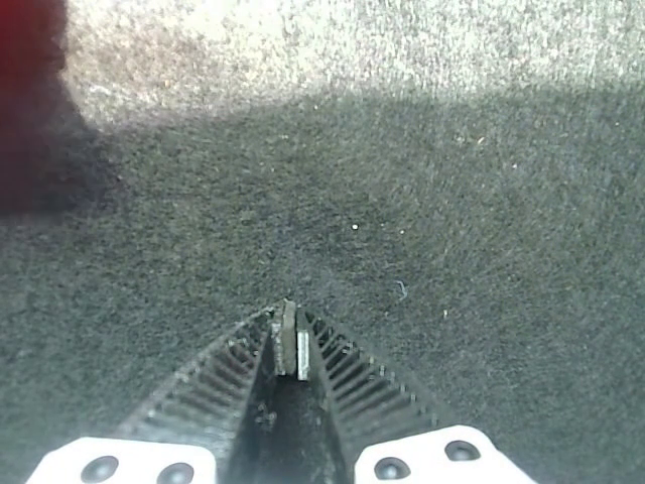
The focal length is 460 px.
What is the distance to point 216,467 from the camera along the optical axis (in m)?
0.071

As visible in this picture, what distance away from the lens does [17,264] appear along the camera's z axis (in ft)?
0.388

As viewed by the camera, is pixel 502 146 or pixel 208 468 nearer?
pixel 208 468

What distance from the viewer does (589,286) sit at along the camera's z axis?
12.6 centimetres

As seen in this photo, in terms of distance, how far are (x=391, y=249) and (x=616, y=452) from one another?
0.283 feet

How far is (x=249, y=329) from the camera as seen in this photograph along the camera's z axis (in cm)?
11.1

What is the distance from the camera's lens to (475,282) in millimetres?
127

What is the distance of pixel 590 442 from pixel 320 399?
86 millimetres

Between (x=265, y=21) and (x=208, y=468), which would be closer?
(x=208, y=468)

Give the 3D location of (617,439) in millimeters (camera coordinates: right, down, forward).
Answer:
(84, 57, 129)

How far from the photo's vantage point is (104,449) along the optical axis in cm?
7.2

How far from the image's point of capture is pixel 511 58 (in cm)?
12.1

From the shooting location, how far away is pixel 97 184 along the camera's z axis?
0.117 m

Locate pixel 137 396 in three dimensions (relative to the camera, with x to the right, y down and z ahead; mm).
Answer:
(-47, 42, 120)

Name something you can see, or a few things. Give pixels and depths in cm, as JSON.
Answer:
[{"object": "dark table", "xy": [455, 202], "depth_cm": 12.5}]

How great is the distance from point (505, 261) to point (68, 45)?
0.410ft

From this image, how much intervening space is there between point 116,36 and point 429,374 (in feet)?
0.386
